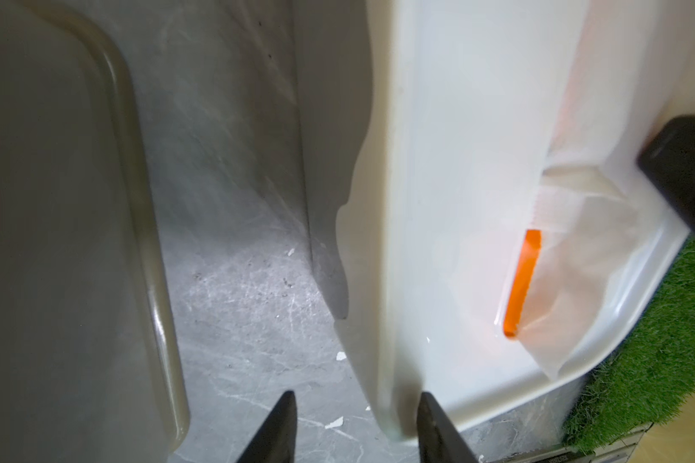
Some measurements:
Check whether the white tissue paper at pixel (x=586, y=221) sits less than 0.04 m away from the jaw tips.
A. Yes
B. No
B.
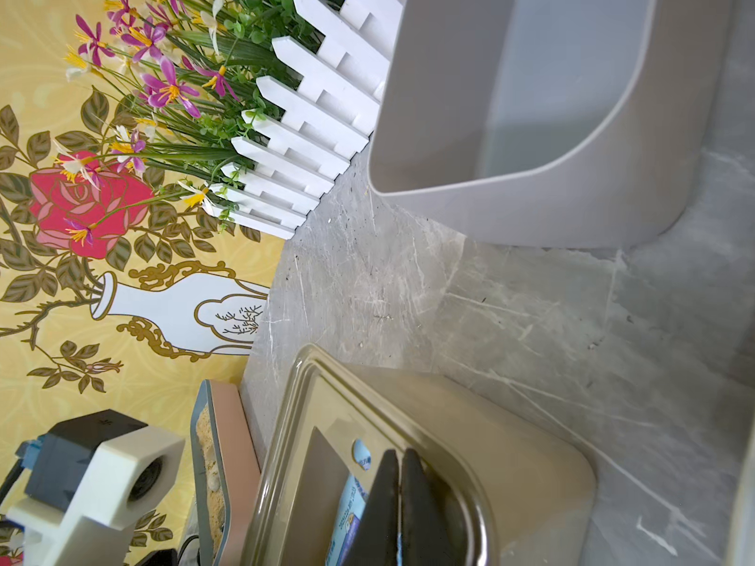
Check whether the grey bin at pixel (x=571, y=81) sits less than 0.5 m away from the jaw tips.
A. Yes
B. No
A.
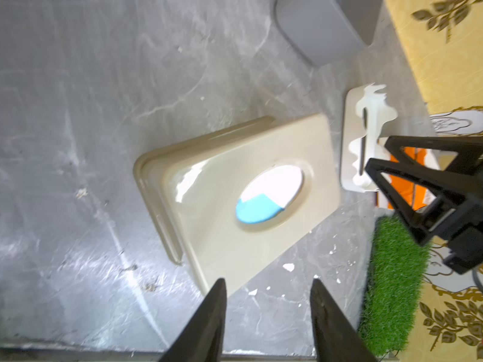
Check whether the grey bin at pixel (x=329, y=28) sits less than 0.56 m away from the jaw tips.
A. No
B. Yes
B.
